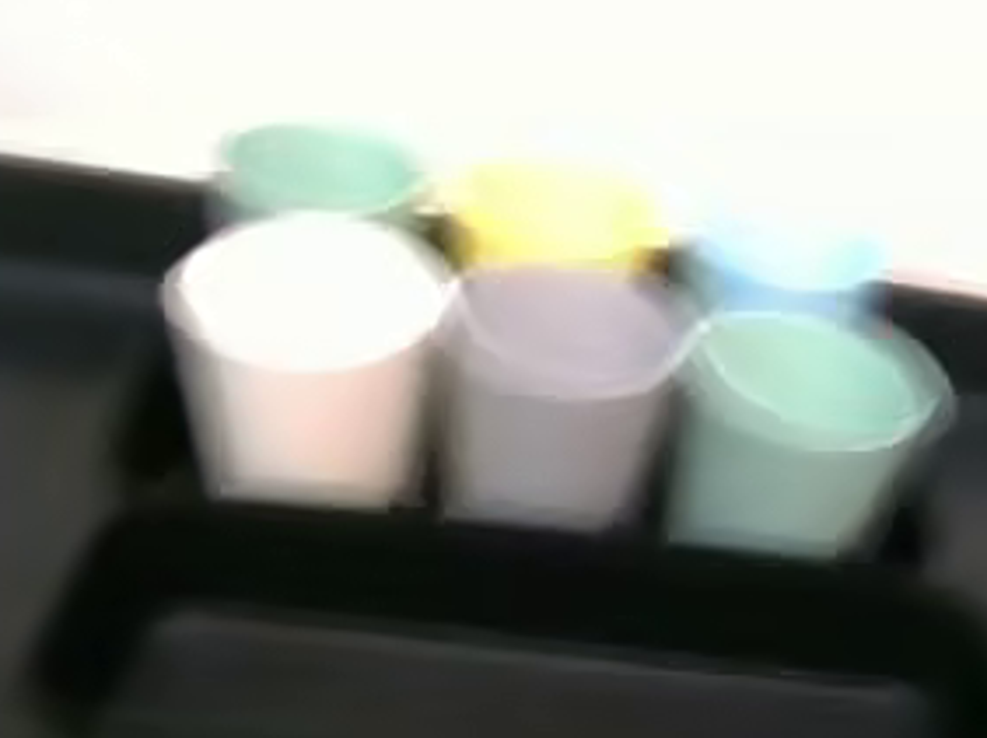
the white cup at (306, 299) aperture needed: 3 in
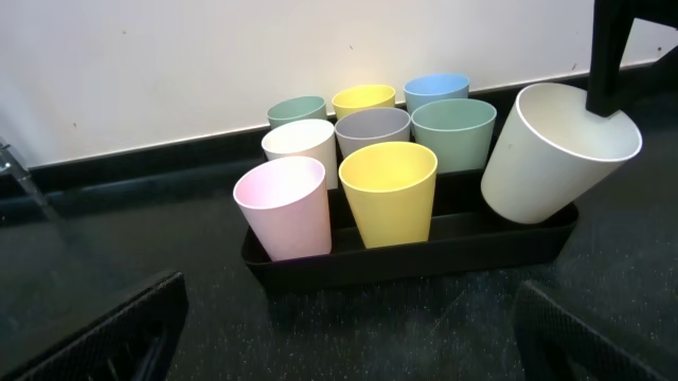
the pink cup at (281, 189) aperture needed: 3 in
